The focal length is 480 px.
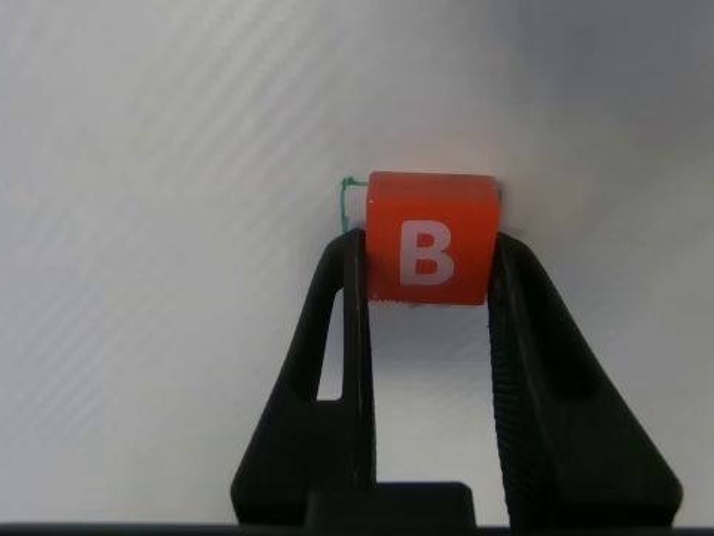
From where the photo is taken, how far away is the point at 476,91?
105mm

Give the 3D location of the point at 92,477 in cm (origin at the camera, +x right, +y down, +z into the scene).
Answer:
(-10.7, 8.5, 19.9)

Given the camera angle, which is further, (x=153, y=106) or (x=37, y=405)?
(x=37, y=405)

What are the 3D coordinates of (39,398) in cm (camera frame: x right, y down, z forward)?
(-11.2, 4.6, 17.5)

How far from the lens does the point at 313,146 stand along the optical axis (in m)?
0.12

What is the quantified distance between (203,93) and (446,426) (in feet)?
0.42

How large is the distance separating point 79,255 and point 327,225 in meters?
0.07

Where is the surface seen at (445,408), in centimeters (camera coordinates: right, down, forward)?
(3.0, 4.8, 16.3)

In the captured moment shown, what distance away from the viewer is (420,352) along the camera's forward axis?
0.15 m

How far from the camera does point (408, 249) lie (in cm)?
11.3

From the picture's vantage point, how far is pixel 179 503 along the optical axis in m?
0.21

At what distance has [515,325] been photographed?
3.61 inches

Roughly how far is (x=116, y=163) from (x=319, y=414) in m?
0.08

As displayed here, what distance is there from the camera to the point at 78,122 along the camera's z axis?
11.7 centimetres

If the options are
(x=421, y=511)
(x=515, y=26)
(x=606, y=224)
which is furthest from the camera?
(x=606, y=224)

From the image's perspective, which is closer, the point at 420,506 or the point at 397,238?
the point at 420,506

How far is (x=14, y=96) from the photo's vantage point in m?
0.11

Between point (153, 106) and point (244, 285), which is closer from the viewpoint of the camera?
point (153, 106)

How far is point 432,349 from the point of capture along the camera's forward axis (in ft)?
0.49

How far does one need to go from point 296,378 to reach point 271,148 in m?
0.06

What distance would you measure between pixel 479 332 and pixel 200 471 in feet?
0.41

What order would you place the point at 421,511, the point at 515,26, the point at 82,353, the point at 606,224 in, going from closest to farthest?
the point at 421,511
the point at 515,26
the point at 606,224
the point at 82,353

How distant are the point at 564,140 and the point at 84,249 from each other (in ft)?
0.43
